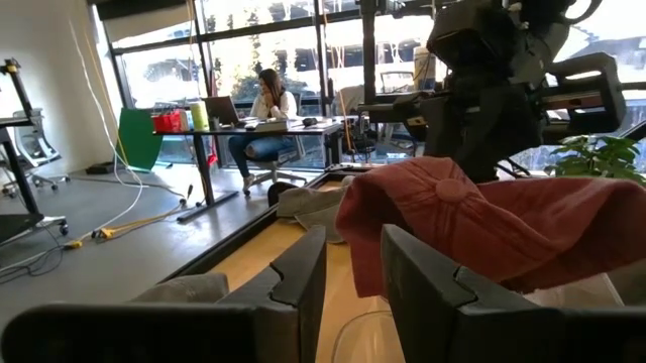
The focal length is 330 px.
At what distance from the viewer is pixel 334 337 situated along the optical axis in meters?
0.332

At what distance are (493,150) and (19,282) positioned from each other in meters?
2.833

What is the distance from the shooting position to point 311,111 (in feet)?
12.186

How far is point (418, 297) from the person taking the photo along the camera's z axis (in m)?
0.075

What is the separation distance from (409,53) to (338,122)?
1.000 m

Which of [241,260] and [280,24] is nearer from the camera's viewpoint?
[241,260]

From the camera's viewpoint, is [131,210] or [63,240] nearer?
[63,240]

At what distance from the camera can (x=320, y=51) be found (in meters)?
3.455

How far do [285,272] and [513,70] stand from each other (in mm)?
268

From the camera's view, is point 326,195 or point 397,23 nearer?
point 326,195

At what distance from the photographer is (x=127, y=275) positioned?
80.82 inches

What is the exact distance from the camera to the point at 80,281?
2.027 metres

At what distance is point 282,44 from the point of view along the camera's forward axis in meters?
3.575

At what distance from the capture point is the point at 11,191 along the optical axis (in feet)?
11.636

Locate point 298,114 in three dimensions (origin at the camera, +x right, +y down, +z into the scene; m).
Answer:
(-0.299, -0.759, 3.530)

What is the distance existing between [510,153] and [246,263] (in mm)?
374

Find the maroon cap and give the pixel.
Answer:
(485, 218)

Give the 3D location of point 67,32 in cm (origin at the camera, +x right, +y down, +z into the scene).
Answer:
(-315.0, -185.1, 393.1)
